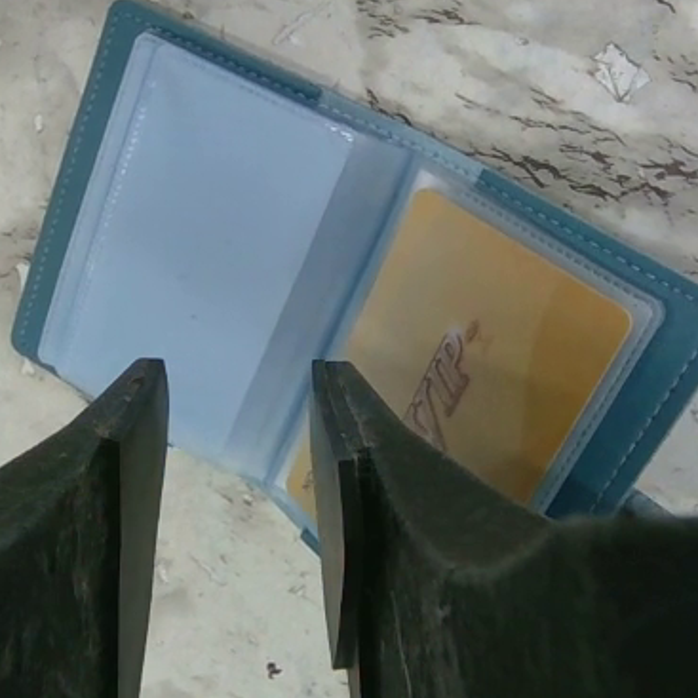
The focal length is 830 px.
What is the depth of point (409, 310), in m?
0.181
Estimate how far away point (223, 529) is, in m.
0.231
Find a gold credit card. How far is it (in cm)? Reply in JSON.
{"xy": [487, 335], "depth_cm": 16.6}
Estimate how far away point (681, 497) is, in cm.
18.4
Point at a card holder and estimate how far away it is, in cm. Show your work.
Pixel: (240, 183)
Endpoints: (250, 479), (437, 143)
Apparent size = sqrt((437 - 250)^2 + (479 - 143)^2) = 385 px
True size: about 9.7 cm
Depth = focal length * true size / apparent size = 830 * 9.7 / 385 = 20.9 cm
